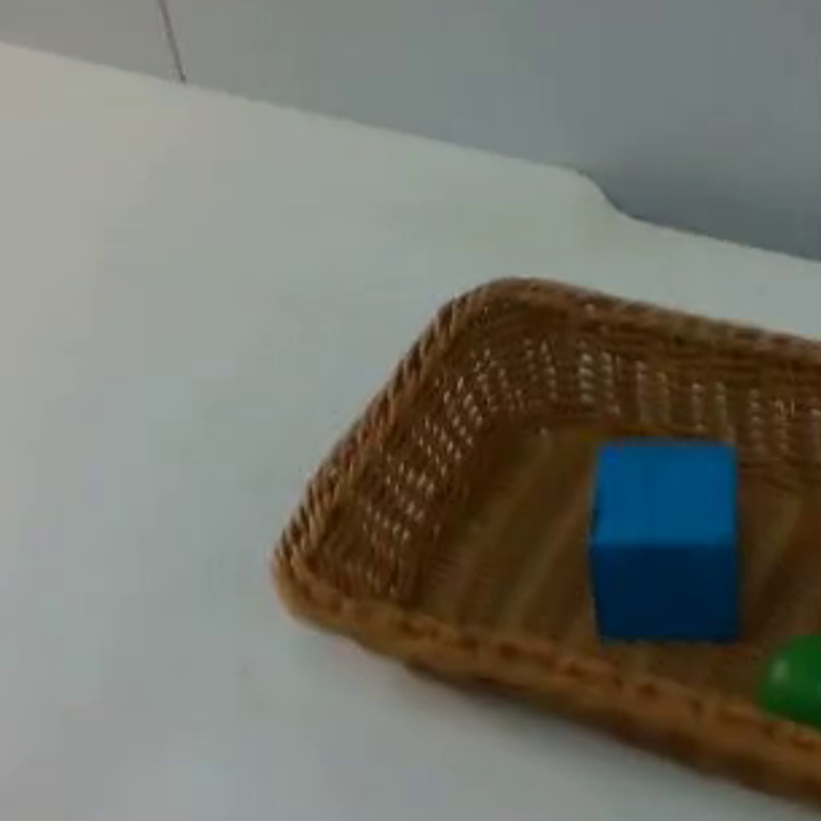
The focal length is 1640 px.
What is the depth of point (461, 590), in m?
0.62
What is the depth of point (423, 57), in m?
0.86
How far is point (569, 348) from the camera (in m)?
0.67
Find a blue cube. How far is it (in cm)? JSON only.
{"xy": [663, 523], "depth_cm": 55.5}
